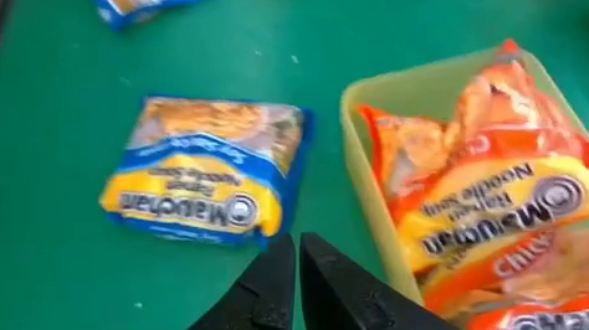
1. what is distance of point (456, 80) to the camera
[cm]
27 centimeters.
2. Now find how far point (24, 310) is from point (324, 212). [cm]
22 centimeters.
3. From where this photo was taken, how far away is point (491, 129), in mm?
231 millimeters.
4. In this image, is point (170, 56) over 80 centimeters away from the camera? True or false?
False.
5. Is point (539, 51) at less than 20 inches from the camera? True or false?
True.
